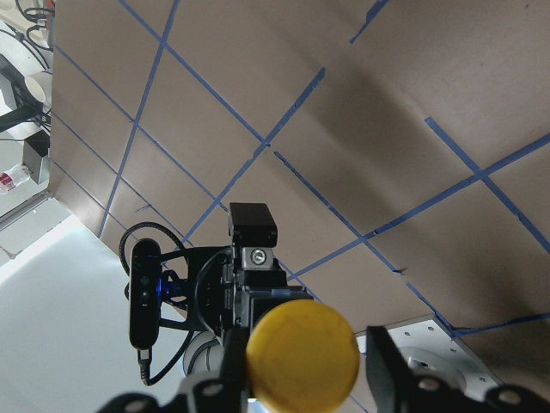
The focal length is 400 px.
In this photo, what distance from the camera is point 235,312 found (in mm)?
266

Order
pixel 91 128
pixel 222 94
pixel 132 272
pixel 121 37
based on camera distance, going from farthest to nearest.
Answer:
1. pixel 91 128
2. pixel 121 37
3. pixel 222 94
4. pixel 132 272

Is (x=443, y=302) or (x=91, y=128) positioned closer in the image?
(x=443, y=302)

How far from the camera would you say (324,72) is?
545mm

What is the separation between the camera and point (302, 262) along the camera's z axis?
2.774 feet

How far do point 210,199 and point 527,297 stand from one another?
61.5 cm

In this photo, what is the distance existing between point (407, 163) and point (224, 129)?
331 millimetres

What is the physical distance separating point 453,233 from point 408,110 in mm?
204

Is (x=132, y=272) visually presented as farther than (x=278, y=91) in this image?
No

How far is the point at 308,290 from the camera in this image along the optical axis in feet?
2.947

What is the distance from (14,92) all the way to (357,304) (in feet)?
3.874

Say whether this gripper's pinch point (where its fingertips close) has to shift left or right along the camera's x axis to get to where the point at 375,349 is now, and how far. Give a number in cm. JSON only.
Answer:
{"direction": "right", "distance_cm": 2.3}

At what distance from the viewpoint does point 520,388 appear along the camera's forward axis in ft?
0.343

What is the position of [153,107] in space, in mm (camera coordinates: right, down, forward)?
(-246, -196, 796)

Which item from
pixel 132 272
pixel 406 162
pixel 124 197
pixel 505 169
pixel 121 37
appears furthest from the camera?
pixel 124 197

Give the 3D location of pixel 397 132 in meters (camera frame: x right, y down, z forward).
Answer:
(0.163, -0.100, 0.540)

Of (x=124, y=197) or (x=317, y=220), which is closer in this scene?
(x=317, y=220)

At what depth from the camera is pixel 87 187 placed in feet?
3.980

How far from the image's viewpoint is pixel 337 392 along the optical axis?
0.441 feet

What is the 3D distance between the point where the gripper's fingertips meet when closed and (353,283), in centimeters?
65.8

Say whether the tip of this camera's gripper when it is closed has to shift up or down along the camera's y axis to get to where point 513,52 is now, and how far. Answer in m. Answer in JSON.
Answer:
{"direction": "up", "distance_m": 0.218}

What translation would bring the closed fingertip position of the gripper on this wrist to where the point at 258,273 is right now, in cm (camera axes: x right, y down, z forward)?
(-2.2, -2.1, 6.1)

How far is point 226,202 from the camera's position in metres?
0.862

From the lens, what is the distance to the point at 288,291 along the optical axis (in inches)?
7.94

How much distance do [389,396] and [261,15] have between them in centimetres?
52.6

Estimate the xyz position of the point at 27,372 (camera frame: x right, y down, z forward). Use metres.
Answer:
(-1.105, 0.735, 1.762)

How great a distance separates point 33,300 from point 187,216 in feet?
4.533
